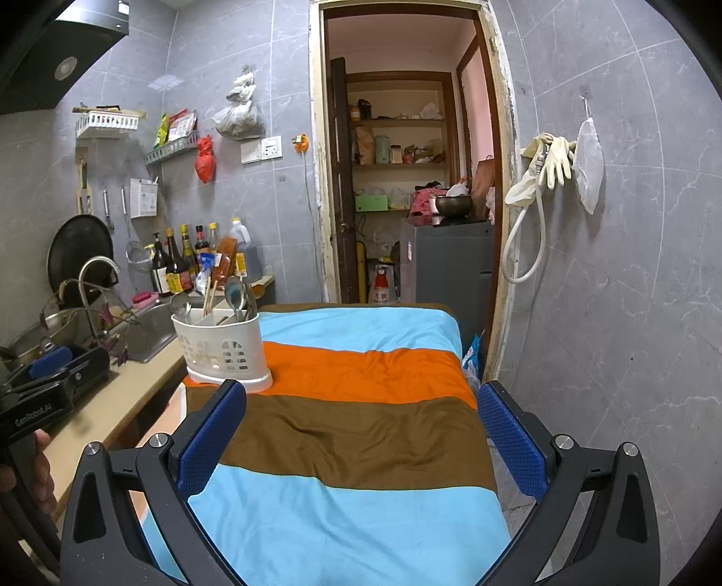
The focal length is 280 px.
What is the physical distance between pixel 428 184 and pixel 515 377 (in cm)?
157.1

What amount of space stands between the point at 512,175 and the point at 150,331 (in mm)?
1482

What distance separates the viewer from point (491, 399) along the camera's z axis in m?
0.094

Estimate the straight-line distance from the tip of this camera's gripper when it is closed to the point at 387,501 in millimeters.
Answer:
216

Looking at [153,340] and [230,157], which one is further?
[230,157]

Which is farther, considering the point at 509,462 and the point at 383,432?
the point at 383,432

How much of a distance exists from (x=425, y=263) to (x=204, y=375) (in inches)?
45.68

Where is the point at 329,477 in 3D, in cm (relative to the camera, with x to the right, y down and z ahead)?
(-3.4, 20.4, 27.4)

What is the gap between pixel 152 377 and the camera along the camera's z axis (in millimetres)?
450

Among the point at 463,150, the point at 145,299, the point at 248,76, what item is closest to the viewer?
the point at 248,76

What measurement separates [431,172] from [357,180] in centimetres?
62.6

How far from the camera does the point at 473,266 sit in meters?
1.368

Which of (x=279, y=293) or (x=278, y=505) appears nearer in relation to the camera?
(x=278, y=505)

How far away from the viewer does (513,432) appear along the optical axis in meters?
0.074

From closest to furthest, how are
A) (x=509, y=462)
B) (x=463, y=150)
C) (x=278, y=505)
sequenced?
(x=509, y=462)
(x=278, y=505)
(x=463, y=150)

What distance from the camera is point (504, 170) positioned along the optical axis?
871 mm

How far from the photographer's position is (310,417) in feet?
1.216

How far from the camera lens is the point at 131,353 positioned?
0.523 metres

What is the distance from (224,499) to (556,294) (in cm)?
105.9

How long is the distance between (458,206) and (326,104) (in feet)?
2.908

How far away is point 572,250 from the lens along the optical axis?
681 mm

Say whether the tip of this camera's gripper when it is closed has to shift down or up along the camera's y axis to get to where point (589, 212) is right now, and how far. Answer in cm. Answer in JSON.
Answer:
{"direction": "up", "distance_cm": 27.5}

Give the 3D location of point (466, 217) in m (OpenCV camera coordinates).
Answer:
(0.597, -0.467, 1.407)

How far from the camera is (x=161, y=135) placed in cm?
77.8

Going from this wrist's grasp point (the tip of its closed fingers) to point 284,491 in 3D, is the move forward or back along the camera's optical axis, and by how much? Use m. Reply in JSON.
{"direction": "forward", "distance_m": 0.124}

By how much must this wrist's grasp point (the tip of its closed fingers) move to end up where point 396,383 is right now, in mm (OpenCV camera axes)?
(63, 101, 319)

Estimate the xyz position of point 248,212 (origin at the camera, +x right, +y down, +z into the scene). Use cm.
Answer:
(-43.2, -34.8, 99.5)
